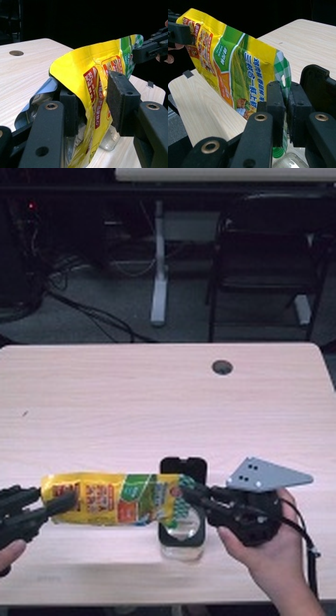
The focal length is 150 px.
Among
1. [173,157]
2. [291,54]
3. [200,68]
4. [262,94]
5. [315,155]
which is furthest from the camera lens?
[291,54]

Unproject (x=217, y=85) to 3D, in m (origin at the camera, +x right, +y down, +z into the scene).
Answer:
(-0.044, 0.001, 0.205)

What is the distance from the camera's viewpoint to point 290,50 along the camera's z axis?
484 mm

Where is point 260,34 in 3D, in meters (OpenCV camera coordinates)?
(0.087, -0.471, 1.449)

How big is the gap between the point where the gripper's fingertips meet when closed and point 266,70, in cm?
2.0

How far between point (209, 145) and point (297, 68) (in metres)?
0.381

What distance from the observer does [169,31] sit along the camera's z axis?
0.188 m

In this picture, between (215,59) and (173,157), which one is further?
(173,157)

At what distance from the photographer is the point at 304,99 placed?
79 millimetres

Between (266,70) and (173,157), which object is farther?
(173,157)

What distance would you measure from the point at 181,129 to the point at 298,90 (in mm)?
1227

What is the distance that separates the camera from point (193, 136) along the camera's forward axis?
1.061 feet

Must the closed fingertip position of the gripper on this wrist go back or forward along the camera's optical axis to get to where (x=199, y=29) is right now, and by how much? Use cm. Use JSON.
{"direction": "forward", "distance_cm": 7.8}

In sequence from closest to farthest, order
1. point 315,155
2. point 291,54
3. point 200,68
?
point 315,155
point 200,68
point 291,54

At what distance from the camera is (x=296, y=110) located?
0.072 metres

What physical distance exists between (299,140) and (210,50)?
0.476ft

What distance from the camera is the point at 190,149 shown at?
39.6 cm

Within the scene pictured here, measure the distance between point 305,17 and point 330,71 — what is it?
128.0 cm

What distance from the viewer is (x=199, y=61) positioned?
0.220 m

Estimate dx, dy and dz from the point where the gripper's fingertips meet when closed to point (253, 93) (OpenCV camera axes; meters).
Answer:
(-0.020, 0.003, 0.039)

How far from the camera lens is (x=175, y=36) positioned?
0.621ft

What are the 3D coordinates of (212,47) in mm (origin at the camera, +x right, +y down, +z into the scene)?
(-44, -42, 178)

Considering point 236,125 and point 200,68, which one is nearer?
point 200,68

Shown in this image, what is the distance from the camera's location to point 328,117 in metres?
0.065

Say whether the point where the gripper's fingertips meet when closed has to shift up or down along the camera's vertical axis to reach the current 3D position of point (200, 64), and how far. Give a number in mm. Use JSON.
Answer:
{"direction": "up", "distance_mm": 34}

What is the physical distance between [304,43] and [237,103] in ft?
1.337
